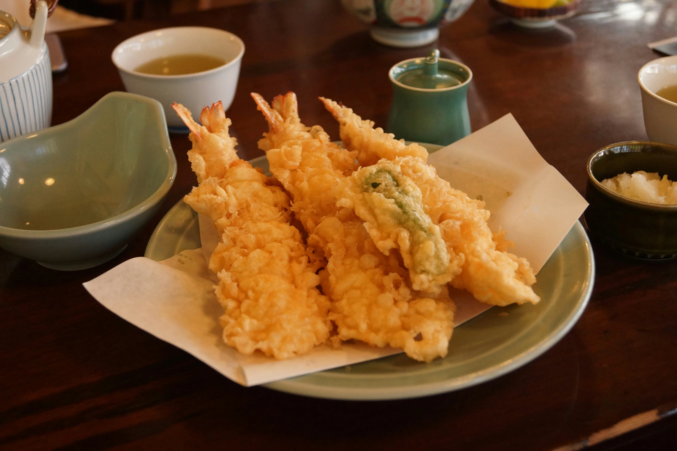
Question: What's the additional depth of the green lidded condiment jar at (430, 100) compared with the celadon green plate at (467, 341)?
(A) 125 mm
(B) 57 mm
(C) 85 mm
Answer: (A) 125 mm

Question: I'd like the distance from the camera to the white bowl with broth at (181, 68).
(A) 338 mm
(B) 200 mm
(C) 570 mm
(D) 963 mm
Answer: (C) 570 mm

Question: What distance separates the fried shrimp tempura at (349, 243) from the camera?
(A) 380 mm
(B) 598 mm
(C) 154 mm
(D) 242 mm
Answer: (A) 380 mm

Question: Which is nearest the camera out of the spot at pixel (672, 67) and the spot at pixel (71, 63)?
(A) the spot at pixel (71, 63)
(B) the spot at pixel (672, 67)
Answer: (B) the spot at pixel (672, 67)

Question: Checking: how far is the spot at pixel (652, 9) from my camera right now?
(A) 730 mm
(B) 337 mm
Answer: (A) 730 mm

